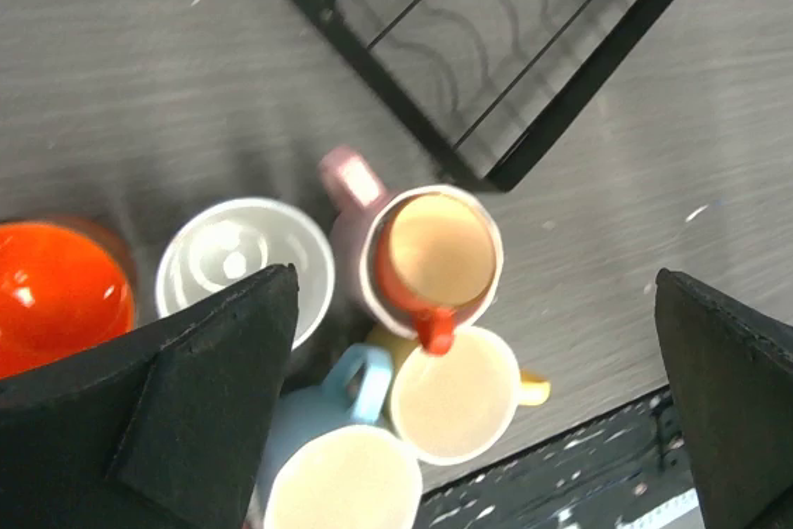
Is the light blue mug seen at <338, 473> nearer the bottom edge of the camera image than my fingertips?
Yes.
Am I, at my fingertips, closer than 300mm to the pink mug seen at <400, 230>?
Yes.
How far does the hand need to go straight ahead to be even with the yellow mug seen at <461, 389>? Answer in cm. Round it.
Roughly 7cm ahead of the tips.
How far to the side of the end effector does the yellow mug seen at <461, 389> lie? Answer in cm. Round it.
1cm to the left, roughly.
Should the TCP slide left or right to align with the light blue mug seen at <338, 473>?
Left, I think.
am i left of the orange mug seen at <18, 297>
No.
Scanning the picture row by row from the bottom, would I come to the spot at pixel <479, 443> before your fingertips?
Yes.
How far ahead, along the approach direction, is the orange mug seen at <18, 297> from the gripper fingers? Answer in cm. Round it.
Roughly 9cm ahead of the tips.
